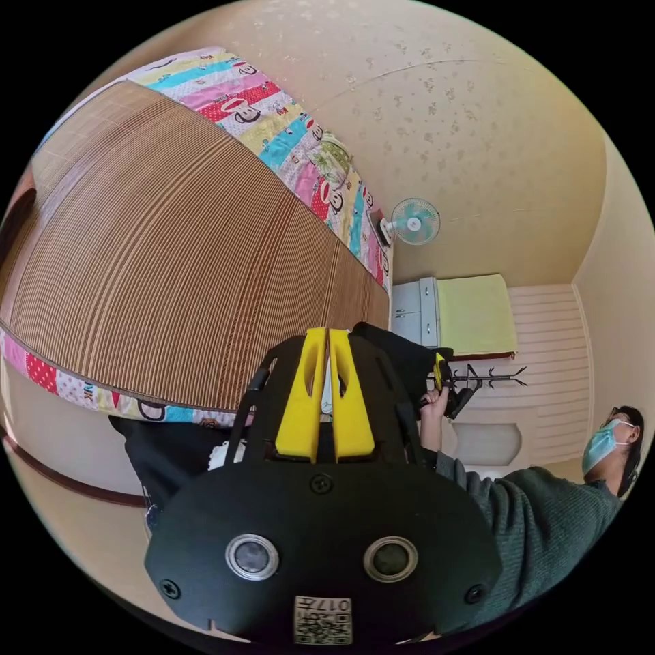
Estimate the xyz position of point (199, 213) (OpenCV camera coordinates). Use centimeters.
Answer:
(-36.6, -33.3, 39.5)

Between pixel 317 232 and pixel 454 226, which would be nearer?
pixel 317 232

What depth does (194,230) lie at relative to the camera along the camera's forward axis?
0.39 metres

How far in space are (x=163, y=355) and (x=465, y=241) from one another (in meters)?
2.40

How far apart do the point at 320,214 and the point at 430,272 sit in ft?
6.37

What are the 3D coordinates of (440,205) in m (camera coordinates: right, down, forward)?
(0.950, -1.126, 1.300)

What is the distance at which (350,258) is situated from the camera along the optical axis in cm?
102.1

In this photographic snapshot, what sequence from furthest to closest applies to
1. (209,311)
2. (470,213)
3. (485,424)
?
(485,424) → (470,213) → (209,311)

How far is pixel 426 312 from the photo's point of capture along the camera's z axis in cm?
224.2

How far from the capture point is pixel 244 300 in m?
0.54

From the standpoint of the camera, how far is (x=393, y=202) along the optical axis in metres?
1.42

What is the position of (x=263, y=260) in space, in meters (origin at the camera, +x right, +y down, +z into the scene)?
(-0.225, -0.243, 0.587)

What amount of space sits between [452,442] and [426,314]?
187.7cm

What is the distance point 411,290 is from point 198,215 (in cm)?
247.5

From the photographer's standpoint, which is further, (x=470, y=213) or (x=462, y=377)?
(x=462, y=377)

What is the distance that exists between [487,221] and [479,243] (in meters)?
0.32

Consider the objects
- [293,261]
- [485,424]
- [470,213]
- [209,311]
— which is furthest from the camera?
[485,424]

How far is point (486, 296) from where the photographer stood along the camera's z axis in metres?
1.89

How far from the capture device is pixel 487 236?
1417 mm

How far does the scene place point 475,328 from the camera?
1.96 m

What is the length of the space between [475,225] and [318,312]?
1.81 metres

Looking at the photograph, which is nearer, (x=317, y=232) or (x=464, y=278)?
(x=317, y=232)

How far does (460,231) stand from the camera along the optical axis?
1.50m
